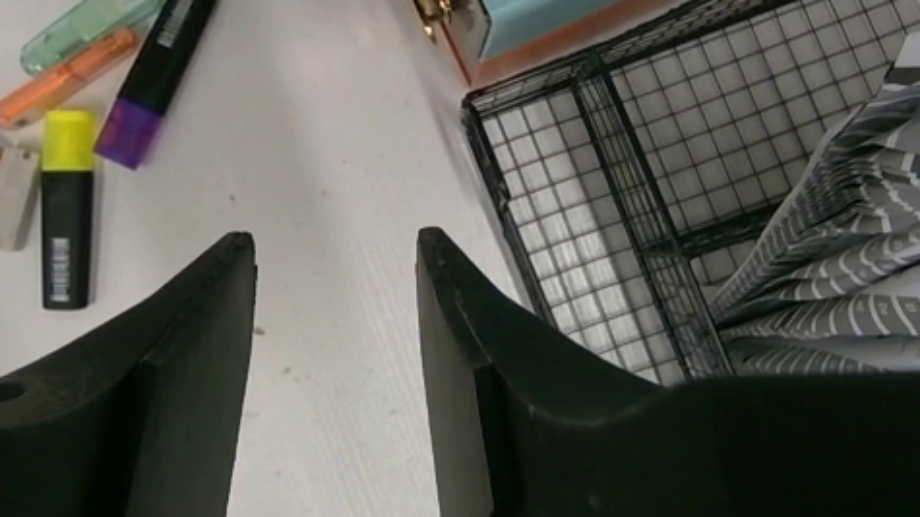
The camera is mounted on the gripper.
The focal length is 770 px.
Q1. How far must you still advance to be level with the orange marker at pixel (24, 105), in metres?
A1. 0.192

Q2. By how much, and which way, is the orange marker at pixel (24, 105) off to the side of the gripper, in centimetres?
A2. left: 17.0

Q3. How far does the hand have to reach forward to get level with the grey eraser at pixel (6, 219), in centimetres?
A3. 14.9

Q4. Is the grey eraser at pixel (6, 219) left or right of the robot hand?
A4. left

